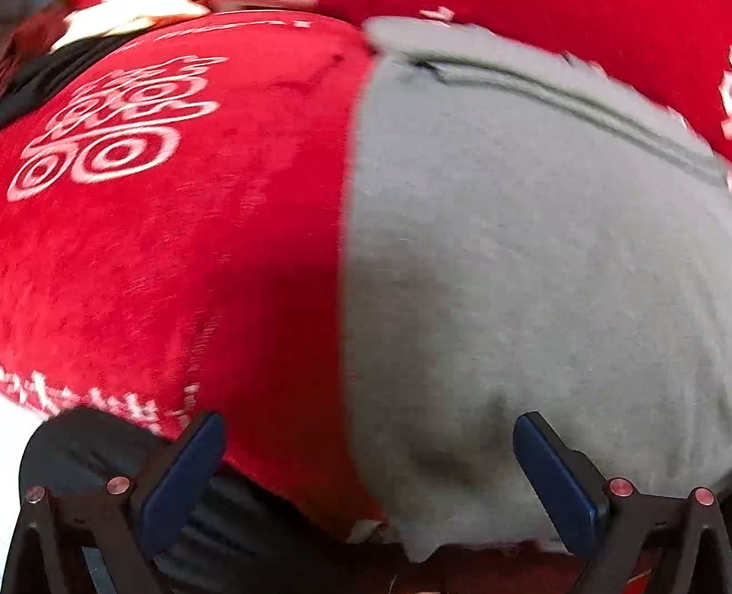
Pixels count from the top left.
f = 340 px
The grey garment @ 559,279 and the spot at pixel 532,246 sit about 2.1 cm from each other.
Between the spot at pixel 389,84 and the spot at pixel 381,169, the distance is 8.6 cm.
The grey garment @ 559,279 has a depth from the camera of 14.4 cm.
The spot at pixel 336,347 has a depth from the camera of 13.4 cm.
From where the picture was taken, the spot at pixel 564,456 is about 7.8 cm away.
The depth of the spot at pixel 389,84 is 20.2 cm.
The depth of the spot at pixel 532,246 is 15.1 cm.
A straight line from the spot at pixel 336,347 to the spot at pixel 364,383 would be 1.8 cm long.
